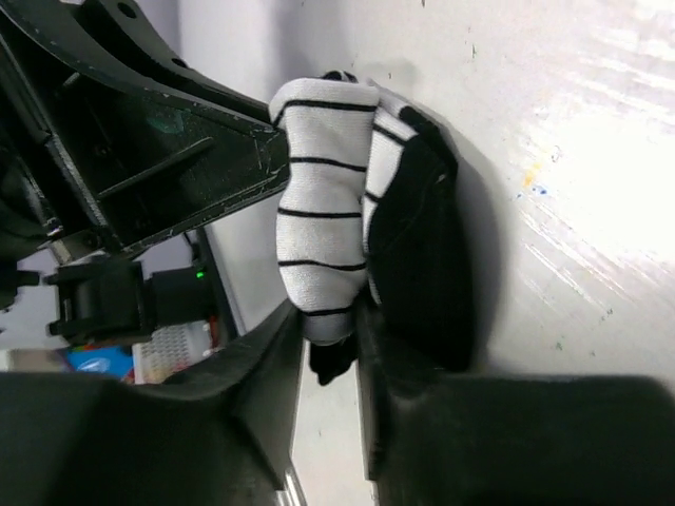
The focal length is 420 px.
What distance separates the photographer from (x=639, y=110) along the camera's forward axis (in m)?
0.063

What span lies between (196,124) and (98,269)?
1.063ft

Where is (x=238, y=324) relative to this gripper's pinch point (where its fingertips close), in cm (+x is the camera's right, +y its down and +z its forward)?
(-9.4, 4.9, 23.5)

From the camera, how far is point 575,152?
0.074 meters

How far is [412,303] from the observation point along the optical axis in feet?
0.345

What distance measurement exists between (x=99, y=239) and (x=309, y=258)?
0.295ft

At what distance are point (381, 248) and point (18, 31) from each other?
0.141 metres

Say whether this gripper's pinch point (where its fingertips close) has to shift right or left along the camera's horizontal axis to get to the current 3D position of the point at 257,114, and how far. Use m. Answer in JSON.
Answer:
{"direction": "left", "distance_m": 0.027}

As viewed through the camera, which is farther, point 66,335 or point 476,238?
point 66,335

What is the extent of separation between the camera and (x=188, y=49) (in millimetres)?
454

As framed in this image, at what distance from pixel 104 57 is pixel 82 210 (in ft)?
0.182

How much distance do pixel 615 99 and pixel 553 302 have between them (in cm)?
3.8

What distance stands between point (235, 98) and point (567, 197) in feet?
0.402

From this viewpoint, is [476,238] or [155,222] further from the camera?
[155,222]

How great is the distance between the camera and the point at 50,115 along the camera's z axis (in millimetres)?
142

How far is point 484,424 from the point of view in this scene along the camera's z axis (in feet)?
0.102

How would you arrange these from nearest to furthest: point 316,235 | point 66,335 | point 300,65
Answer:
point 316,235
point 300,65
point 66,335

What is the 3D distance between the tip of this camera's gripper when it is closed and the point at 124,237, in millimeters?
81

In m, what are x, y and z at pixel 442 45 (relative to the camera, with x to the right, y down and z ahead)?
(0.023, -0.050, 0.100)

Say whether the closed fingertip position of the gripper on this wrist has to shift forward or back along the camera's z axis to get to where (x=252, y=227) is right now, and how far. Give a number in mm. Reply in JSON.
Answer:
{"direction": "forward", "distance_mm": 142}

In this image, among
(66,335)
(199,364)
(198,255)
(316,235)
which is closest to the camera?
(199,364)

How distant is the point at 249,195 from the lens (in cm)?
14.3

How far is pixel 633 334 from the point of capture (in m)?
0.069

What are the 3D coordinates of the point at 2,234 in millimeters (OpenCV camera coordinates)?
(-161, -8, 193)

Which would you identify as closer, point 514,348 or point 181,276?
point 514,348

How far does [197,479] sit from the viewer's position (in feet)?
0.186

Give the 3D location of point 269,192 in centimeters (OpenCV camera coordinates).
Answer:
(-2.6, -2.0, 14.2)
